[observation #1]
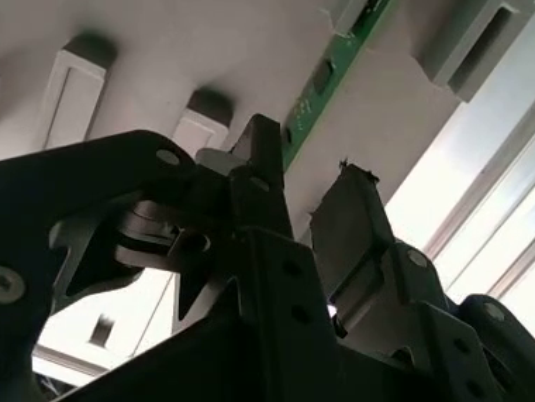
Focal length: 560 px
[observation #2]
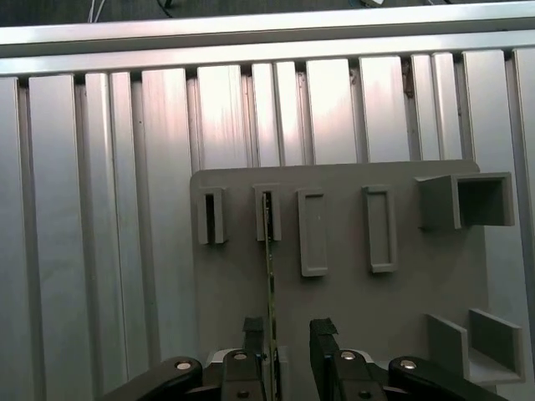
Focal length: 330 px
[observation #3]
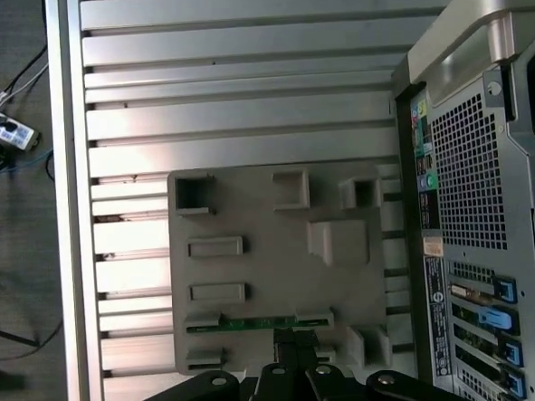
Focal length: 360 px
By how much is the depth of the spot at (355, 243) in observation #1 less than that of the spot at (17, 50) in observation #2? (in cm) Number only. 10.1
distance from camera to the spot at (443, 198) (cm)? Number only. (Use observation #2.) 20.4
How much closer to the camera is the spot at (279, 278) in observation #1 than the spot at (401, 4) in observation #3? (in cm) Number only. 30.0
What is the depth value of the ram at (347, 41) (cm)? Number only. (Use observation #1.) 18.1
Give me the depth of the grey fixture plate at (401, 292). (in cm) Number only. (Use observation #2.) 23.0
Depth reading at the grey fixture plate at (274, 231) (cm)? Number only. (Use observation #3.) 36.5
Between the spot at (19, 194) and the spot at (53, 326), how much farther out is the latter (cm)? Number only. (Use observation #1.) 19.8
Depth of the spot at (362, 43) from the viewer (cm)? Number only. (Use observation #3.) 38.5
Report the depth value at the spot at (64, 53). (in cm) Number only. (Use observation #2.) 23.7
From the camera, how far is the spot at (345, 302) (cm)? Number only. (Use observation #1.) 13.0
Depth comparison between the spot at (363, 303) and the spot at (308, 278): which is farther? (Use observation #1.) spot at (363, 303)
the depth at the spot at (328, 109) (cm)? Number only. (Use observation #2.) 24.1
